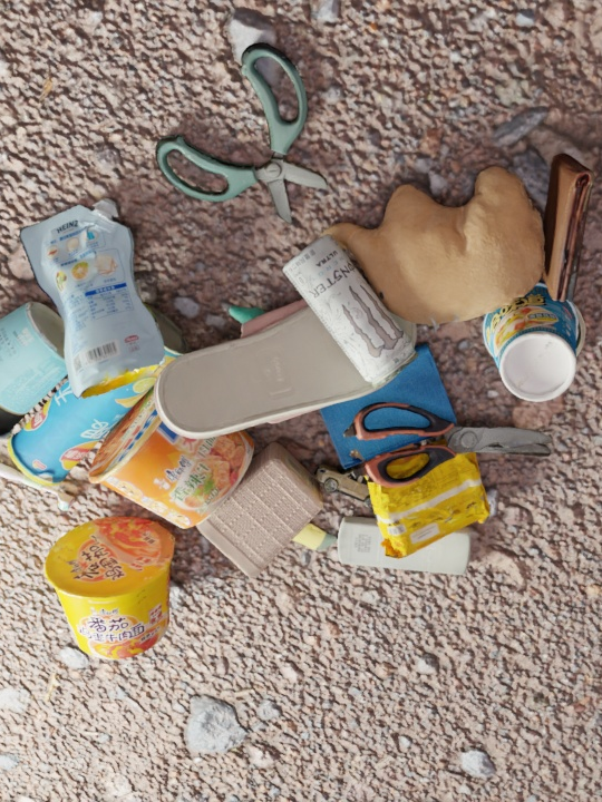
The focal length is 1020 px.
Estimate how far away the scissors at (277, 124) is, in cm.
97.8
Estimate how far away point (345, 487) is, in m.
1.101
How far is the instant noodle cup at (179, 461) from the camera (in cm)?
106.2
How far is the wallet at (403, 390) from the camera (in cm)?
107.9
